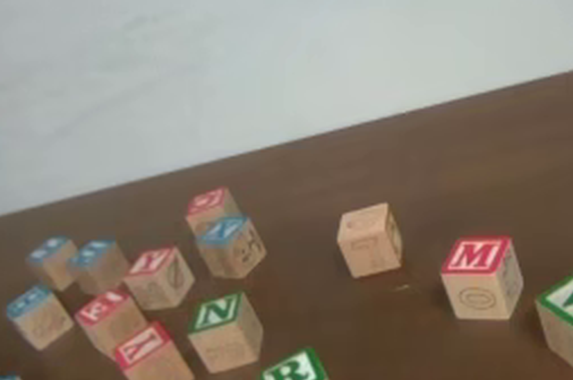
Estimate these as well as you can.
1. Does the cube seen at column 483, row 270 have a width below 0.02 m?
No
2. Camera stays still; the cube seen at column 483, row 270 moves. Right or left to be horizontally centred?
left
